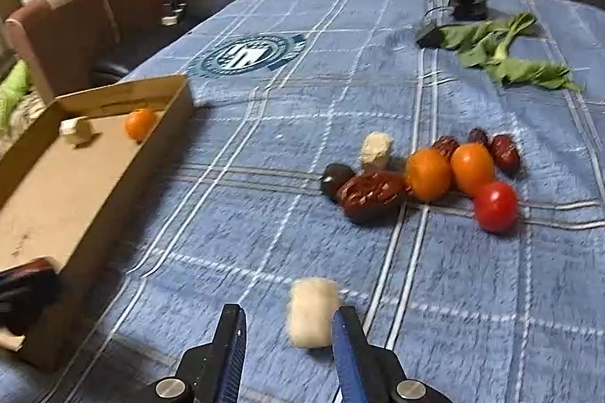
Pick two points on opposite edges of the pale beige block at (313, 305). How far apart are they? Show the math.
Actual size: about 3.7 cm
Edges: (306, 350), (319, 277)
Size in the image = sqrt((319 - 306)^2 + (350 - 277)^2) = 74 px
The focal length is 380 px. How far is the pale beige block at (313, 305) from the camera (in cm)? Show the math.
Depth = focal length * actual size / size in the image = 380 * 3.7 / 74 = 19.0 cm
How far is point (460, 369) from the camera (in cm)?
15.8
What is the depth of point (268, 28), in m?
0.52
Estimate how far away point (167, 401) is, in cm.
7.0
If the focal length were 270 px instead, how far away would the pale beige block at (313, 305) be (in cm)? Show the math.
Depth = focal length * actual size / size in the image = 270 * 3.7 / 74 = 13.5 cm
